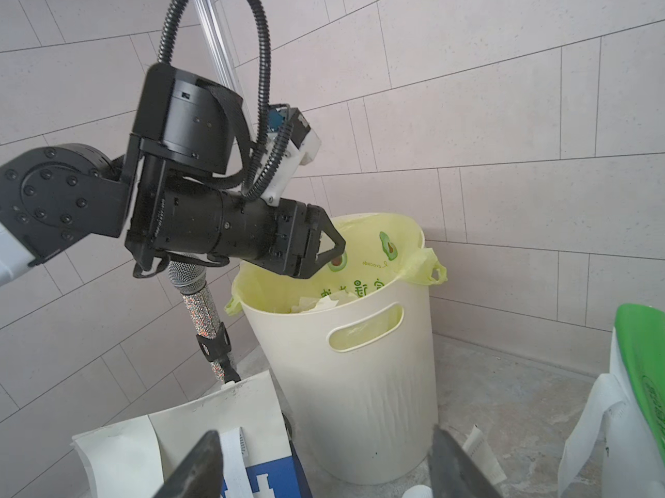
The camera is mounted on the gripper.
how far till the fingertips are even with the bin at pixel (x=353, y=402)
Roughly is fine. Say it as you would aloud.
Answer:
Twenty-four centimetres
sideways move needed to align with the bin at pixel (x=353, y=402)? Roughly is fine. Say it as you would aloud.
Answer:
Right three centimetres
